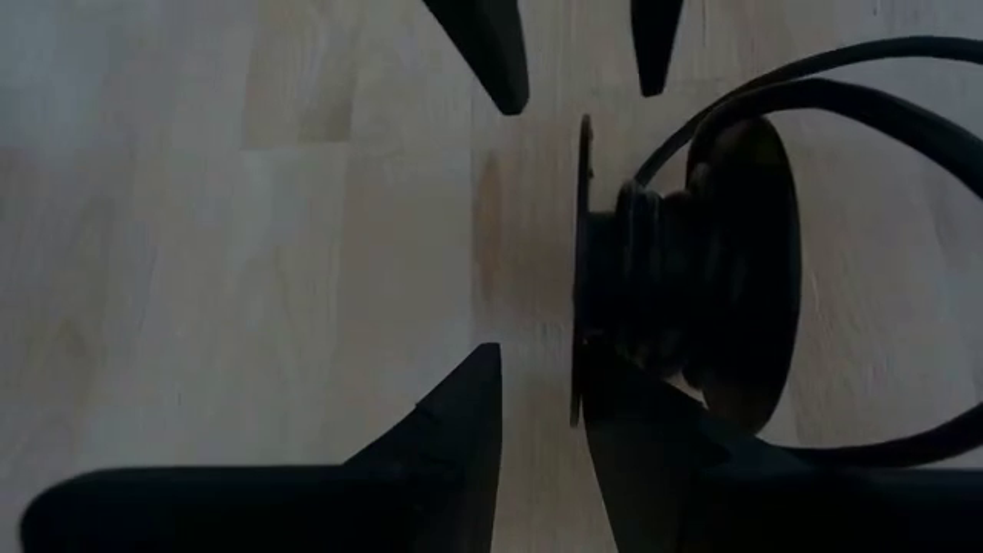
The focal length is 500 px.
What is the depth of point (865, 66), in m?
0.15
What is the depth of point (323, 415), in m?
0.15
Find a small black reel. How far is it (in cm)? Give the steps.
Position in the image: (687, 255)
Edge pixels: (576, 269), (799, 275)
Size in the image = √((799 - 576)² + (275 - 269)²) = 223 px
Actual size ≈ 4.1 cm
Distance from the camera = focal length · actual size / size in the image = 500 · 4.1 / 223 = 9.2 cm
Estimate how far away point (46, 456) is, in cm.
16.1
